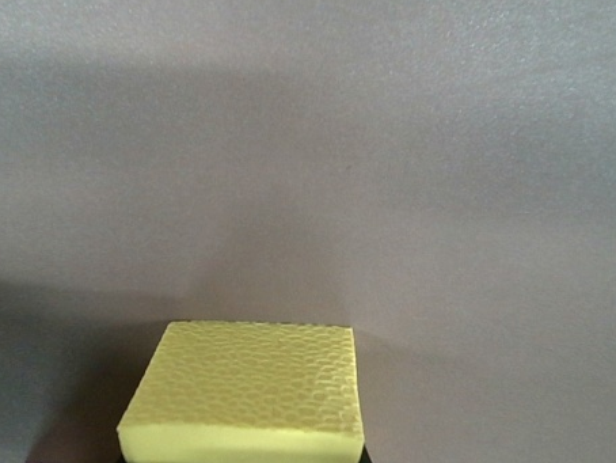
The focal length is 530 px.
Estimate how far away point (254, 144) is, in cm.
15.6
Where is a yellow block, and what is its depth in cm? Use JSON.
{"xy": [240, 428], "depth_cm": 11.8}
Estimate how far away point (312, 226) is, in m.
0.16
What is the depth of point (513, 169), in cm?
15.4
